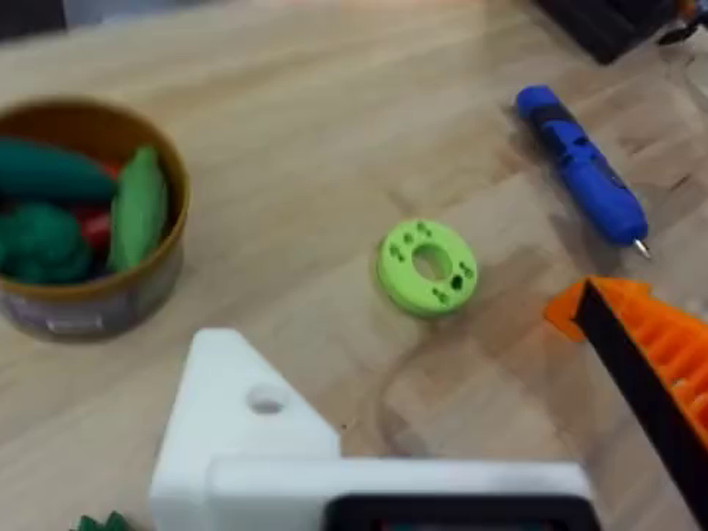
How long would a straight line from the blue screwdriver seen at (x=604, y=198) to the dark green toy vegetable seen at (x=14, y=168) be? roughly 511 millimetres
Could you tell me how long the blue screwdriver seen at (x=604, y=198) is in the real world? roughly 225 millimetres
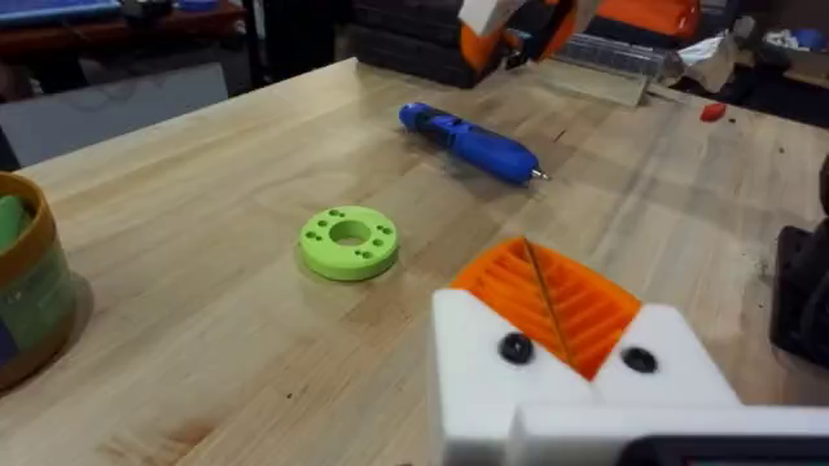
Could you tell me how long the screwdriver seen at (x=487, y=149) is in the real world? roughly 213 millimetres
